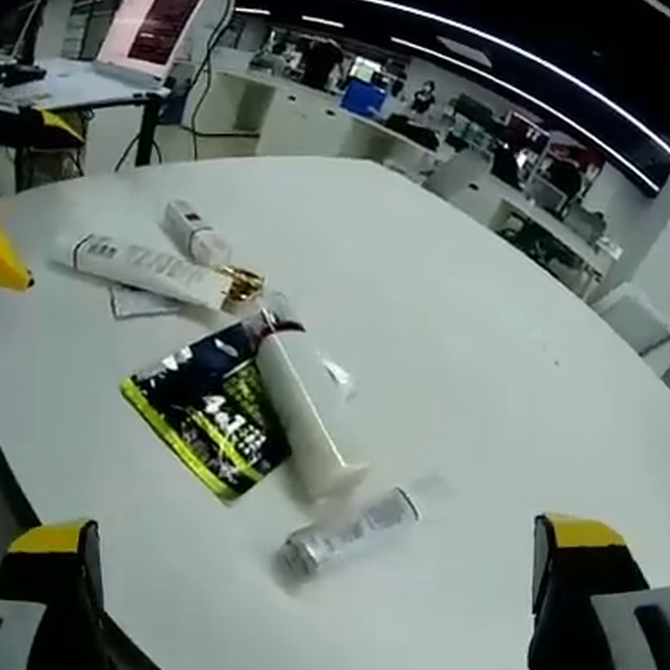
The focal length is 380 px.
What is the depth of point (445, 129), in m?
4.256
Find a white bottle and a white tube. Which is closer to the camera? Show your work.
White bottle: pixel (304, 392), depth ≈ 25.3 cm
White tube: pixel (152, 270), depth ≈ 31.1 cm
Comparison: 25.3 < 31.1
Closer: white bottle
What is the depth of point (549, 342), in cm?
57.4
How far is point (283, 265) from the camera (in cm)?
43.6
